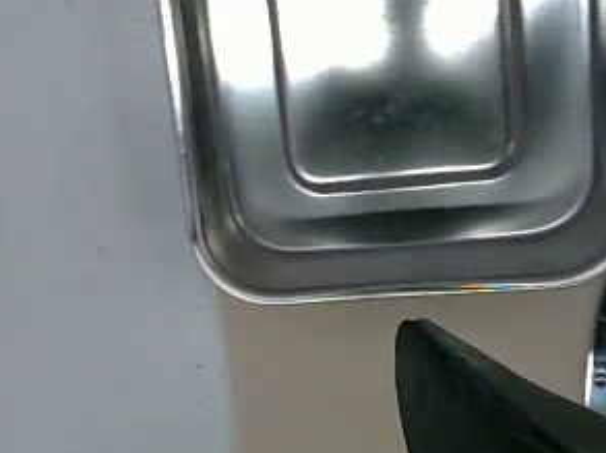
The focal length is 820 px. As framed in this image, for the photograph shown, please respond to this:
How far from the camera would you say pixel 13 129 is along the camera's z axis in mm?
347

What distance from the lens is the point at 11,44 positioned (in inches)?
13.30

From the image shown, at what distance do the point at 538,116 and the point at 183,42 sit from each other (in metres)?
0.137

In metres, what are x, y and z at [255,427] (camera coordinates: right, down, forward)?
(-0.022, 0.090, 0.363)

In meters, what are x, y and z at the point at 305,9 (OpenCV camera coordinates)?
(0.000, -0.084, 0.317)

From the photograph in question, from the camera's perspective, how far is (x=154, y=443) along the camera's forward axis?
0.376 m

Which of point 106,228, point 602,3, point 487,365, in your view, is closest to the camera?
point 487,365

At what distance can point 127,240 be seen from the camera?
1.158 feet

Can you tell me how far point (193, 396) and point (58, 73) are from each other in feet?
0.508

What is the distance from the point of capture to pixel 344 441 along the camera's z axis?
14.18 inches

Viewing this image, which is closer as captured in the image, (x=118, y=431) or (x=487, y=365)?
(x=487, y=365)

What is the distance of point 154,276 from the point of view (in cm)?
35.5

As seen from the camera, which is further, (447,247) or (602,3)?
(447,247)

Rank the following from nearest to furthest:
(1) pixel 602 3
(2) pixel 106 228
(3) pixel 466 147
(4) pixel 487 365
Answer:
(4) pixel 487 365 → (1) pixel 602 3 → (3) pixel 466 147 → (2) pixel 106 228

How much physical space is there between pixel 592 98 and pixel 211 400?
0.658 ft

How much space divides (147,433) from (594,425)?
306 mm

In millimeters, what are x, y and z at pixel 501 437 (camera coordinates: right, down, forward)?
(23, 25, 99)

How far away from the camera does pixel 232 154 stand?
335mm

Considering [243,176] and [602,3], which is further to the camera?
[243,176]

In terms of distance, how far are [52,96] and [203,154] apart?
0.266 feet

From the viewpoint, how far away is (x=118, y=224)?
13.84 inches

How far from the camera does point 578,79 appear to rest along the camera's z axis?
314 millimetres
